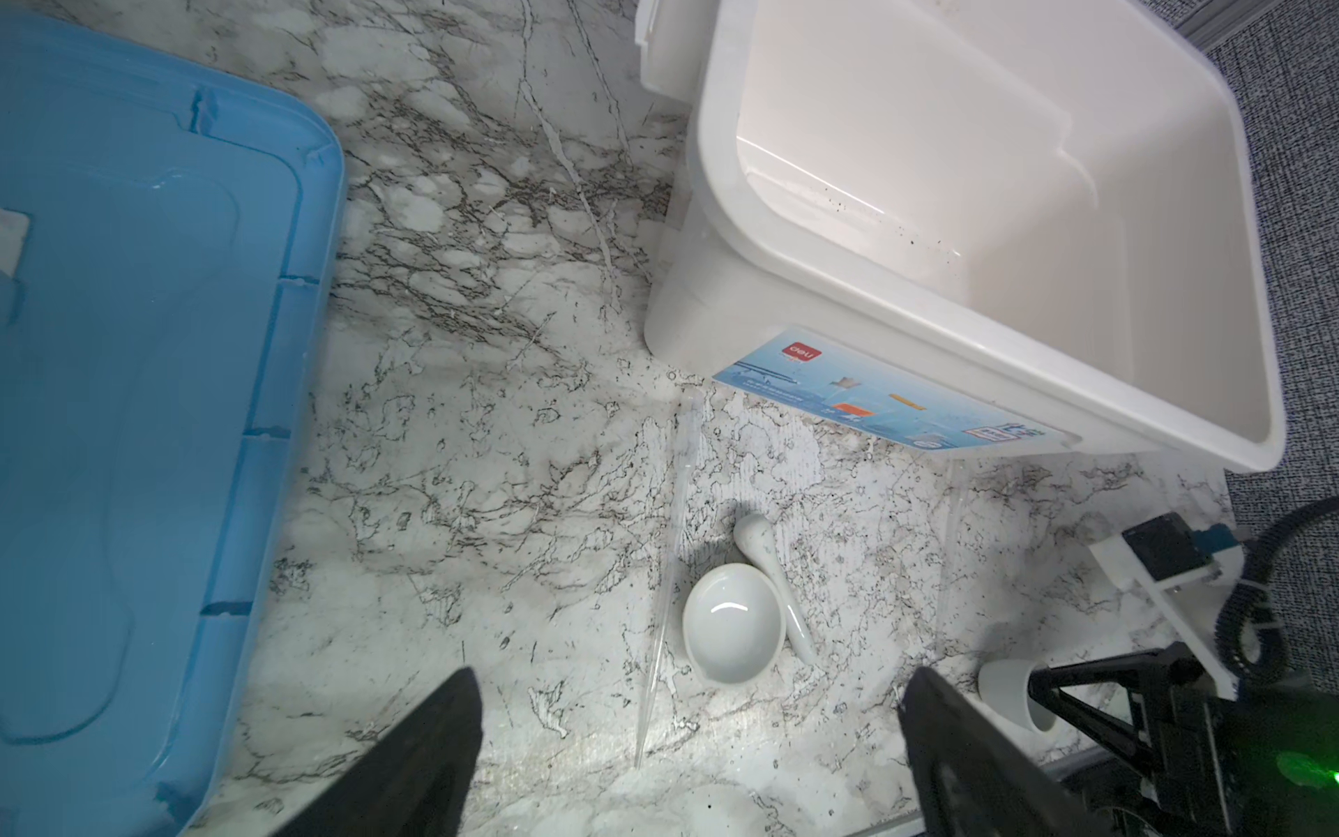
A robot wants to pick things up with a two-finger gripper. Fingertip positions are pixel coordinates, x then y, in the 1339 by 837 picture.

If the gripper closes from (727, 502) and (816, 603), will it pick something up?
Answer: No

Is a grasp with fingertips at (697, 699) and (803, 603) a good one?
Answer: Yes

